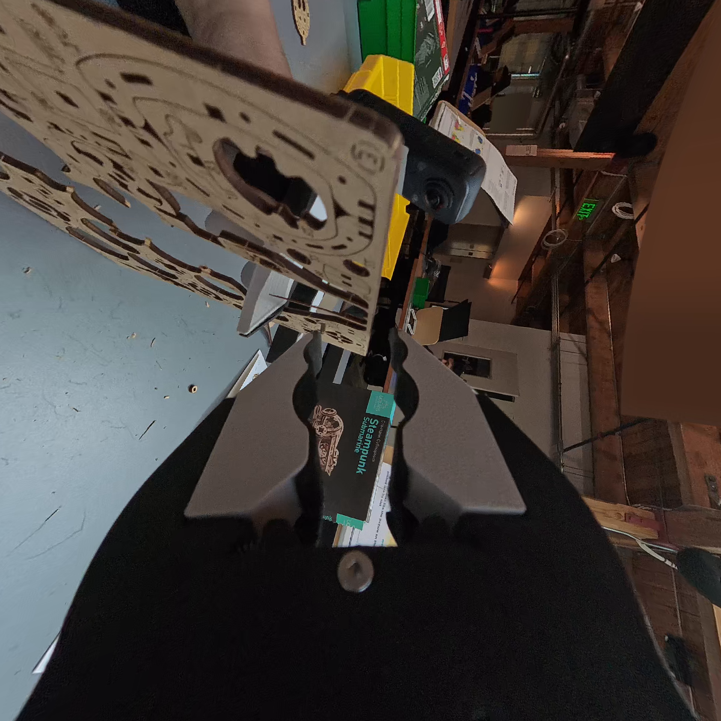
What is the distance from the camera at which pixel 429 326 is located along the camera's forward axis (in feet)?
7.857

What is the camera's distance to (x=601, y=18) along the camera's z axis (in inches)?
164.88

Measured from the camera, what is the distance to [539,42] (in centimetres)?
460.2

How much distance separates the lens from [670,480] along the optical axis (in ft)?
9.811

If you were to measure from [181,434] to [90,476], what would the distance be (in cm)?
8.0

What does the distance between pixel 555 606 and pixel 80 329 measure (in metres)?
0.261

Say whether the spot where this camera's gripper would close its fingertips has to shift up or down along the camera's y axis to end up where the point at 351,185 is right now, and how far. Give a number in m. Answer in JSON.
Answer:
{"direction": "up", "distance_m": 0.017}

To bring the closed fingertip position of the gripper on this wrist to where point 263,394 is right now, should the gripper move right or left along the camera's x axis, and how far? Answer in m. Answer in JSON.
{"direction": "left", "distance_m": 0.029}

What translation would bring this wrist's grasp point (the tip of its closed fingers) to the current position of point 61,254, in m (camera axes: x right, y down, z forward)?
(-0.172, -0.048, 0.023)

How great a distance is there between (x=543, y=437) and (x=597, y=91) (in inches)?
212.49

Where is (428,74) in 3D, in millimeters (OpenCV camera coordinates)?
(151, -634, 672)

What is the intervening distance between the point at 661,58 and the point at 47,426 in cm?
592.4

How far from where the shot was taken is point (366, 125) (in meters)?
0.041

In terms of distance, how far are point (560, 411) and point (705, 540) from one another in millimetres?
2545

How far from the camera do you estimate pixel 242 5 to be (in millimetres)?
164

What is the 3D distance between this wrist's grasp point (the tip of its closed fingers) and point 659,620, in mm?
4581

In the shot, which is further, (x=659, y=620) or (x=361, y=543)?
(x=659, y=620)

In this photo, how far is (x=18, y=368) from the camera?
0.167 m

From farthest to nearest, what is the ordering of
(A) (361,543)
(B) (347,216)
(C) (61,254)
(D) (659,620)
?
(D) (659,620), (A) (361,543), (C) (61,254), (B) (347,216)

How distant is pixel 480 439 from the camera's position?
0.259 feet

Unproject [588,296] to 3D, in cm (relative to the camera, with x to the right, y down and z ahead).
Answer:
(362.2, -102.4, 481.1)

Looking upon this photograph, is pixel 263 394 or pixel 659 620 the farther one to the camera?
pixel 659 620

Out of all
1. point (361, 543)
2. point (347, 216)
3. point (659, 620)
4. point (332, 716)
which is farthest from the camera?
point (659, 620)

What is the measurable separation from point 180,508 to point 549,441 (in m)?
5.393

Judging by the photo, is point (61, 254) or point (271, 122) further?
point (61, 254)

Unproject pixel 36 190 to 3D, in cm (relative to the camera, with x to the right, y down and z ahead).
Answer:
(-13.0, -6.8, 12.2)

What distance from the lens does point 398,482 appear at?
0.079 meters
